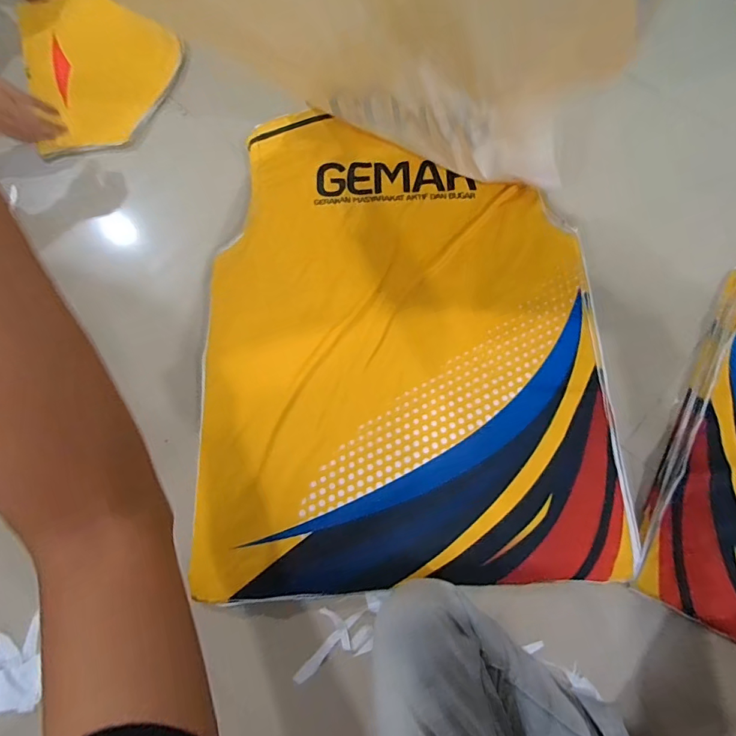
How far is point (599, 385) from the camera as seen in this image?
64.2 centimetres

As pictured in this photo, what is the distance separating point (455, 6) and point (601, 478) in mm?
612

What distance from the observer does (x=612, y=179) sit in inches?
28.26

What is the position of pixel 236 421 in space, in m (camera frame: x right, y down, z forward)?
(-0.184, 0.076, 0.659)

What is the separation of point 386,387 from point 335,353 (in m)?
0.10

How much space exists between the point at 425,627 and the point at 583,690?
25.8 cm

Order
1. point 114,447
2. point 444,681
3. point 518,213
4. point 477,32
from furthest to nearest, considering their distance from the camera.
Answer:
point 518,213 > point 477,32 > point 444,681 > point 114,447

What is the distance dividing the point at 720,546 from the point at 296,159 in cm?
86.3

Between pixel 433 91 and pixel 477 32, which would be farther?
pixel 433 91

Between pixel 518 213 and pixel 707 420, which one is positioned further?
pixel 518 213

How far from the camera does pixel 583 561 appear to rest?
0.58 metres

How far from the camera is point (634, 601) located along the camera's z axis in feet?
1.84

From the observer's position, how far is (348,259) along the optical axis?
0.73 meters

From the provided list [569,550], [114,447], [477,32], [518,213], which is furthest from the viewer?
[518,213]

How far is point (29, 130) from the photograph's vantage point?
0.80 meters

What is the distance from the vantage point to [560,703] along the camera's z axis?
0.50 m

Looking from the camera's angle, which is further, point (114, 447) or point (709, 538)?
point (709, 538)

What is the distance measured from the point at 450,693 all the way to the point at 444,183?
0.72 metres

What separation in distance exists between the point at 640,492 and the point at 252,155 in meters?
0.82

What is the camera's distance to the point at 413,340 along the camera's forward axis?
0.69m

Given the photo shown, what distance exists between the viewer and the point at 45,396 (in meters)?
0.27

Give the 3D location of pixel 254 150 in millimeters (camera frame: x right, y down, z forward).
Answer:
(-197, -383, 815)

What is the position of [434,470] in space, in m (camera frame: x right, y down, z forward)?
(0.094, 0.141, 0.622)
